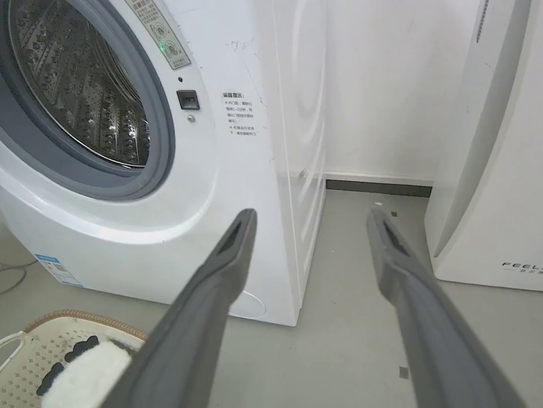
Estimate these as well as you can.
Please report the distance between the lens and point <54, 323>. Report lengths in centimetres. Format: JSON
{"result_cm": 53.6}
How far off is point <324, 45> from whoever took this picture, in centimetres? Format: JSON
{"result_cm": 65.6}
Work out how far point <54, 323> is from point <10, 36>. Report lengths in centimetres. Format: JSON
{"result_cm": 48.0}
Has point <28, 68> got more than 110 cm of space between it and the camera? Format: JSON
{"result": false}
